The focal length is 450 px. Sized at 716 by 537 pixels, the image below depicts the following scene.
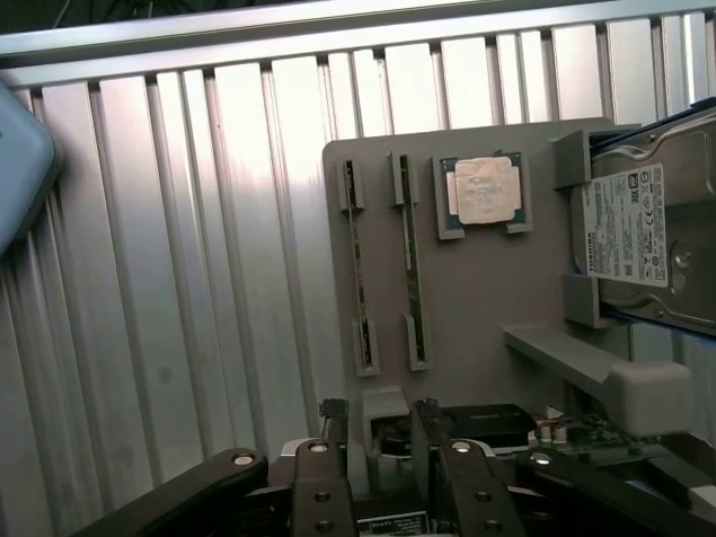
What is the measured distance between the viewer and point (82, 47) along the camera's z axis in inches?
11.98

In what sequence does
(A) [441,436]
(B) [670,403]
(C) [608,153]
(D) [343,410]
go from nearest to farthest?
(A) [441,436] < (D) [343,410] < (B) [670,403] < (C) [608,153]

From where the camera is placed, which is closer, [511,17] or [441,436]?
[441,436]

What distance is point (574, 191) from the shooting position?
11.76 inches

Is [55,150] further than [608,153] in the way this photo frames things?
Yes

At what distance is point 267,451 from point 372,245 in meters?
0.17

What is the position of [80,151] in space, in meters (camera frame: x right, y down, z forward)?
(-0.197, -0.083, 0.312)

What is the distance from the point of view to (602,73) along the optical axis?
1.050 ft

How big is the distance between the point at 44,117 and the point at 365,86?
0.23 m

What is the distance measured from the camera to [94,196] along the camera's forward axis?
0.31 metres

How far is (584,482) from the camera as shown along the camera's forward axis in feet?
0.30

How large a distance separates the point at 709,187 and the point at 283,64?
0.860ft

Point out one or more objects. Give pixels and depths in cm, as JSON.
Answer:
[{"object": "CPU", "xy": [486, 192], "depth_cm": 29.7}, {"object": "hard drive", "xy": [645, 227], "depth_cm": 23.2}]

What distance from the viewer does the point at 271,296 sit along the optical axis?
0.32 m

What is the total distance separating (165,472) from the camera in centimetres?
32.4

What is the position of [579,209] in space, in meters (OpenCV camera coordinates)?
(0.148, -0.040, 0.296)

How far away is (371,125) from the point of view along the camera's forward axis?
1.035 ft

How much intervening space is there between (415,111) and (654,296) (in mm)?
191
